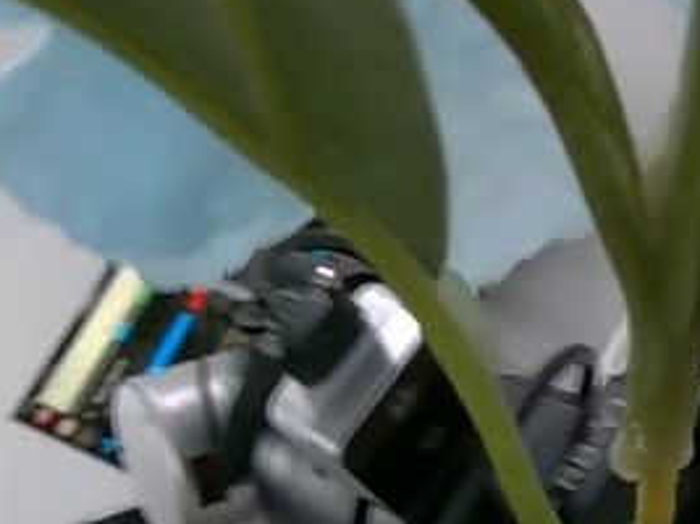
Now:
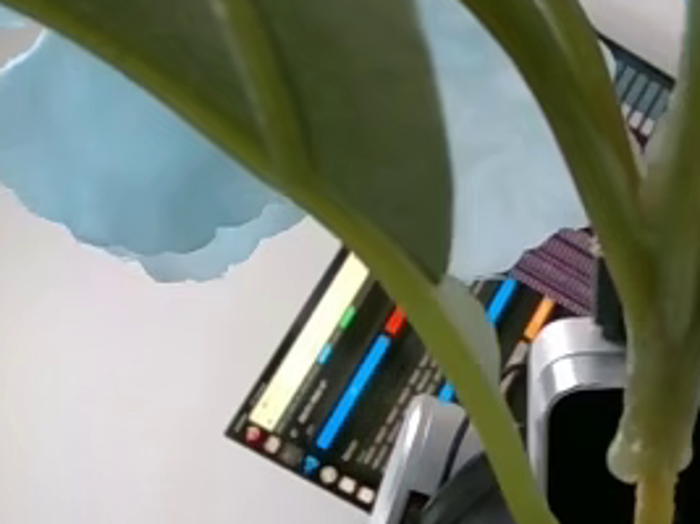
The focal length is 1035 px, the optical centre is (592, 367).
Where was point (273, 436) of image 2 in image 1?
[68, 417]
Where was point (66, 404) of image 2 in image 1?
out of view
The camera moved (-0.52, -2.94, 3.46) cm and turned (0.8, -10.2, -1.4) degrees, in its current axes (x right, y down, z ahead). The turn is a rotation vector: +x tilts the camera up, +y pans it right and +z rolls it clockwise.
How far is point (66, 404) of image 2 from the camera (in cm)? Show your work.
Same point in image 1: out of view, so can't triangulate
Estimated depth ≈ 234.3 cm
